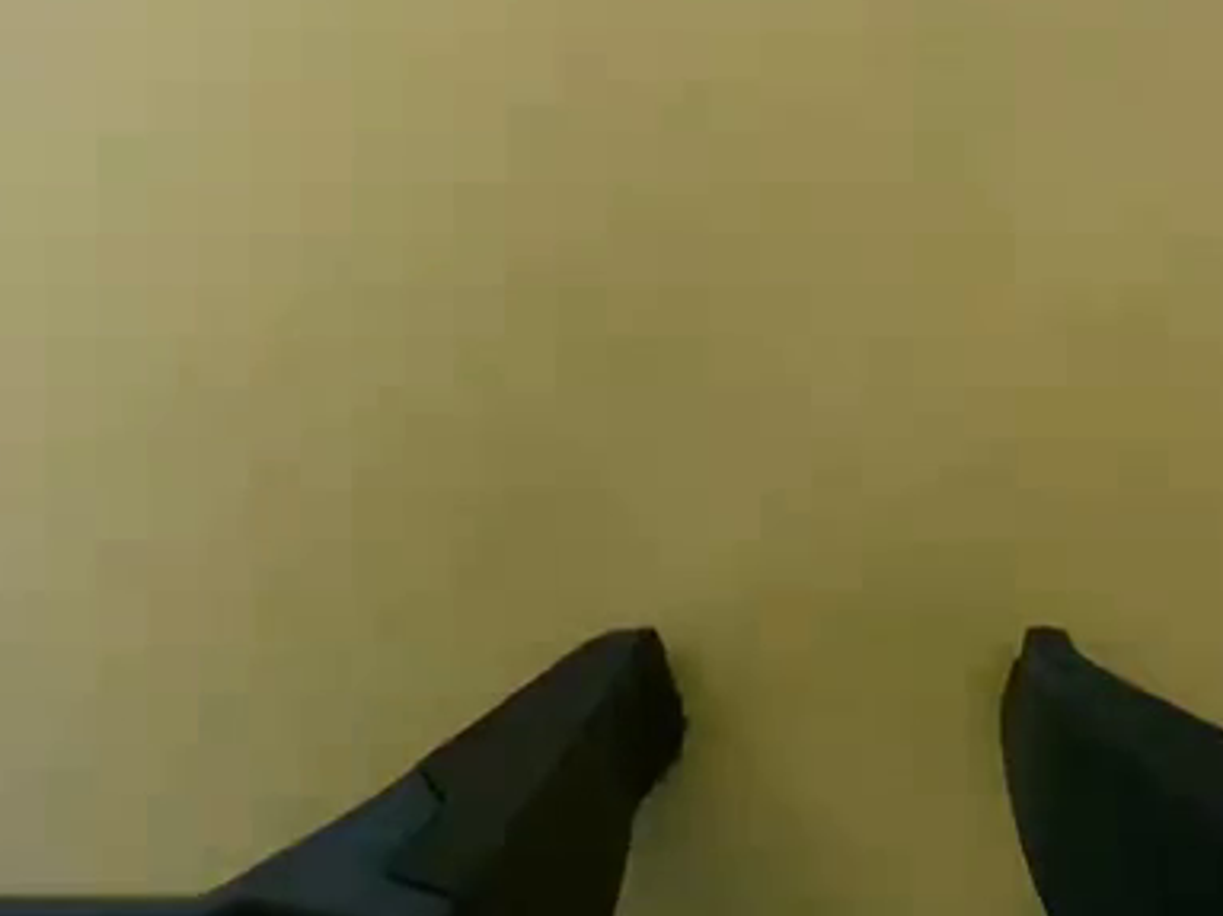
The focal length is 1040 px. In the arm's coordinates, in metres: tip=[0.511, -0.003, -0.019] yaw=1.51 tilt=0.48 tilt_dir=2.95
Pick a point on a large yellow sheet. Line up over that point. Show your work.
Large yellow sheet: pixel (359, 307)
Where the gripper would land: (811, 691)
Offset right in the picture ≈ -0.048 m
Offset up in the picture ≈ 0.040 m
Picture right, in the arm's axes = (cos(yaw), sin(yaw)) = (cos(1.51), sin(1.51)) = (0.061, 0.998)
Picture up, in the arm's axes = (-sin(yaw), cos(yaw)) = (-0.998, 0.061)
Move = offset right × picture right + offset up × picture up = -0.048 × (0.061, 0.998) + 0.040 × (-0.998, 0.061) = (-0.043, -0.045) m
New position = tip + move = (0.511, -0.003) + (-0.043, -0.045) = (0.468, -0.048) m
Distance to move = √((-0.043)² + (-0.045)²) = 0.062 m
Lined up to begin with (within 0.02 m)? 0.062 ≥ 0.02, so no
